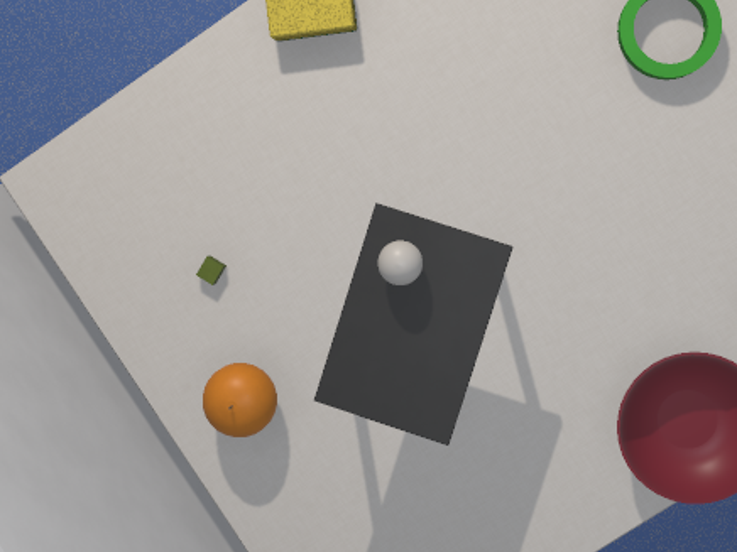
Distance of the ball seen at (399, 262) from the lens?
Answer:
approx. 1.052 m
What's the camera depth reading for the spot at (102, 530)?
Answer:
approx. 1.078 m
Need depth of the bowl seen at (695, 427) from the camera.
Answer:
approx. 1.210 m
